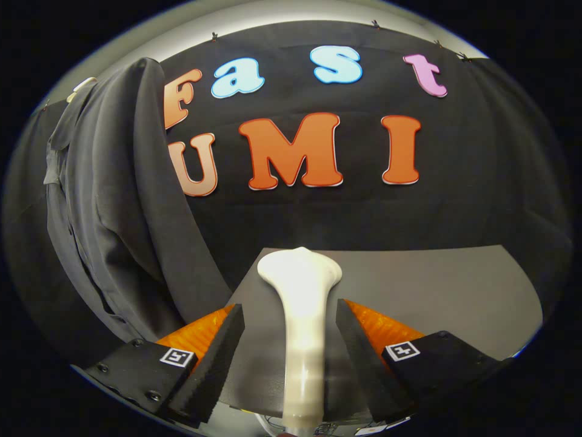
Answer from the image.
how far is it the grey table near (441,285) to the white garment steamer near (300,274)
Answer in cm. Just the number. 22.3
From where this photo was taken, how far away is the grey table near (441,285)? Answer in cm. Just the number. 22.3
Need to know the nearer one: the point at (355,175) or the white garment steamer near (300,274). white garment steamer near (300,274)
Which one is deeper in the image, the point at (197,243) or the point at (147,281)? point at (197,243)
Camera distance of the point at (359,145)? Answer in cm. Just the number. 70.3
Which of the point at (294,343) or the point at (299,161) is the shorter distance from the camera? point at (294,343)
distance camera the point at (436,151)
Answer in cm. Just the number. 65.9
